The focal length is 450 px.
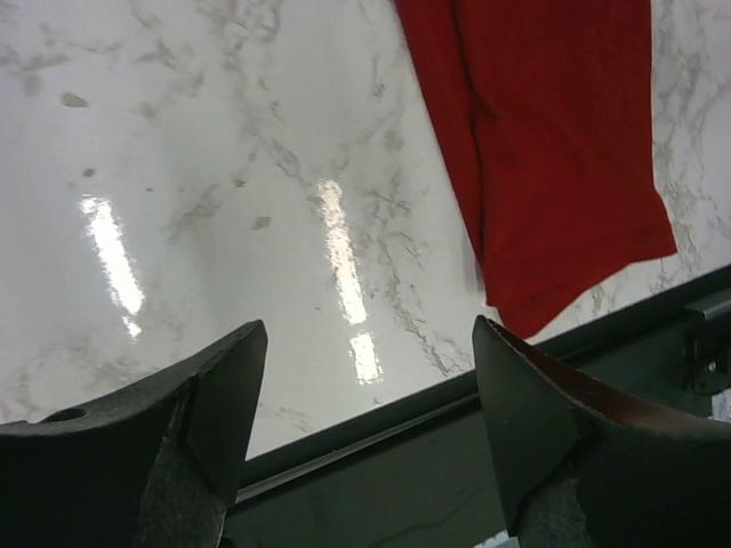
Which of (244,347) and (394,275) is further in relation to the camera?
(394,275)

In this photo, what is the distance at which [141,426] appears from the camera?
2.79 inches

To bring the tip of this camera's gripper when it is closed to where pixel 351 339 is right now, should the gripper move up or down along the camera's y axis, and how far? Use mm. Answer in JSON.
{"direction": "down", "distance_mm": 22}

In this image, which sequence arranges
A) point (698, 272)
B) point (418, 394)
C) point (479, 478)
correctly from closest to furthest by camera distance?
point (418, 394)
point (479, 478)
point (698, 272)

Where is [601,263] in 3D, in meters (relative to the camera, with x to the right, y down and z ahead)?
(0.175, -0.010, 0.339)

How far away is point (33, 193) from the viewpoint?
211mm

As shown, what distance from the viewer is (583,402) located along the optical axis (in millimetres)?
80

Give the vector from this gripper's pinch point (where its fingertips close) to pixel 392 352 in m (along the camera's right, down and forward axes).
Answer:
(0.015, 0.032, 0.149)

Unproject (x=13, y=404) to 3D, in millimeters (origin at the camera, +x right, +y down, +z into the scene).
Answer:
(-182, 65, 224)

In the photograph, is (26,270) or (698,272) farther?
(698,272)

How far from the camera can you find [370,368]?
0.966 ft

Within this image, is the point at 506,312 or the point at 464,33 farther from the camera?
the point at 506,312

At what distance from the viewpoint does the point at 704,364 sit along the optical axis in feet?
1.344

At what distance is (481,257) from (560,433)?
23.1 cm

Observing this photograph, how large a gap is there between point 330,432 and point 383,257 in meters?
0.120

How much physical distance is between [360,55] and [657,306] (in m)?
0.330

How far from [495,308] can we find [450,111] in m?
0.139

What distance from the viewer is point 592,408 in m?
0.076

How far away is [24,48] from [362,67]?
16.3 cm

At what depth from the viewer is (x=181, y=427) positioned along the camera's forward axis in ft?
0.278

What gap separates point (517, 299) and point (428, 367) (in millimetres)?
78

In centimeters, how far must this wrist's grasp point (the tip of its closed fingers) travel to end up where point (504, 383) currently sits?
5.1

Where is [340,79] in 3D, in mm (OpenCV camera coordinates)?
(-18, -112, 253)

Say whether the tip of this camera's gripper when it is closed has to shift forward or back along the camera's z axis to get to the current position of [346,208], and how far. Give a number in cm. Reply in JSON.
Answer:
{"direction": "forward", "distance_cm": 11.9}

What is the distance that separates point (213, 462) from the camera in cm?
10.1

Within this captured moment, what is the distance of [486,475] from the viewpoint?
343 millimetres

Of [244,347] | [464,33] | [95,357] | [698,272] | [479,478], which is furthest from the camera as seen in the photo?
[698,272]
